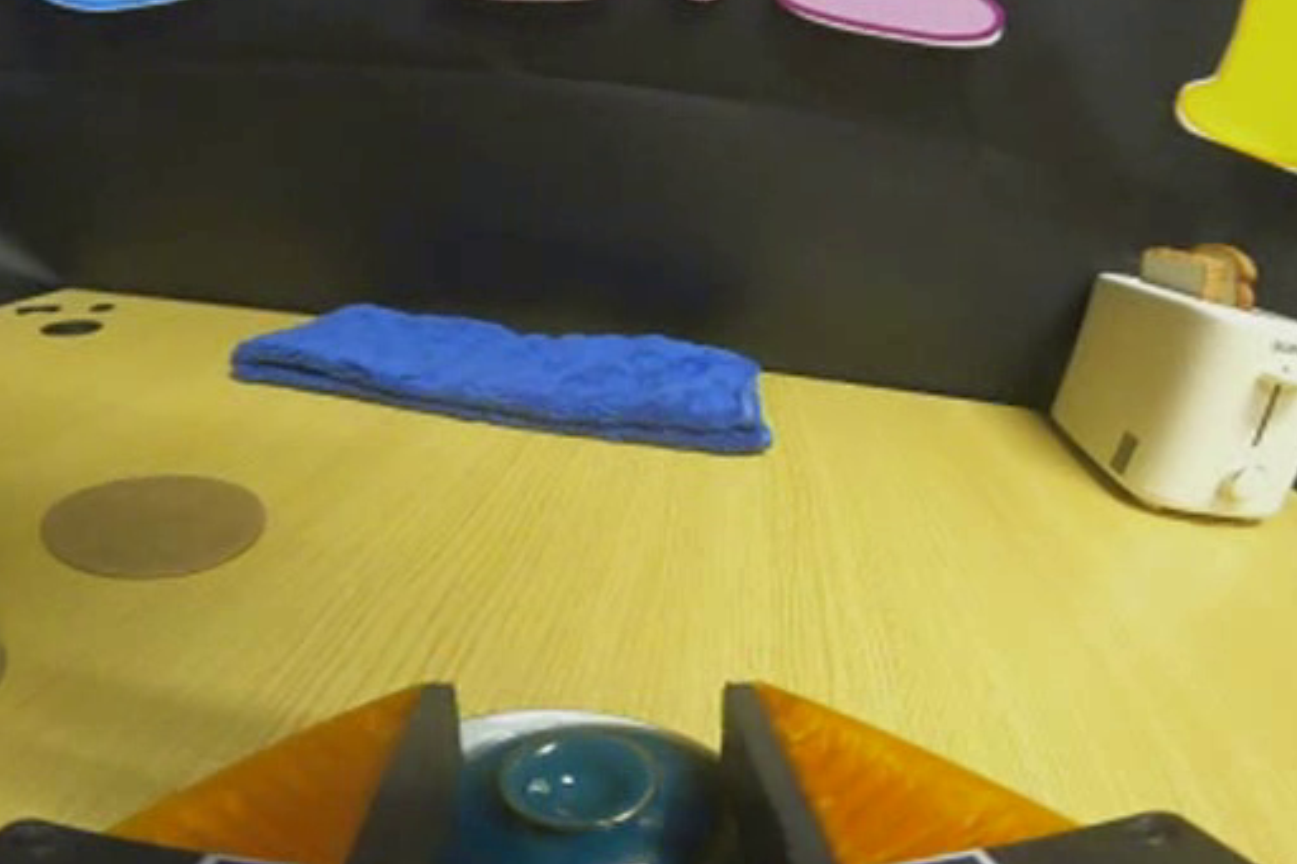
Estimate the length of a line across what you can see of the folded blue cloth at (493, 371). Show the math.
Actual size ≈ 36.7 cm
Endpoints: (246, 341), (762, 404)
Size in the image = sqrt((762 - 246)^2 + (404 - 341)^2) = 520 px
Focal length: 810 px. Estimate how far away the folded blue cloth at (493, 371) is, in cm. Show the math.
Distance = focal length * actual size / size in the image = 810 * 36.7 / 520 = 57.2 cm
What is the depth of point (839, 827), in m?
0.09
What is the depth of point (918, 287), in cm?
62.6
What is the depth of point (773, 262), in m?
0.63
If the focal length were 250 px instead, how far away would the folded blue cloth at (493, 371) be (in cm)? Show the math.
Distance = focal length * actual size / size in the image = 250 * 36.7 / 520 = 17.6 cm
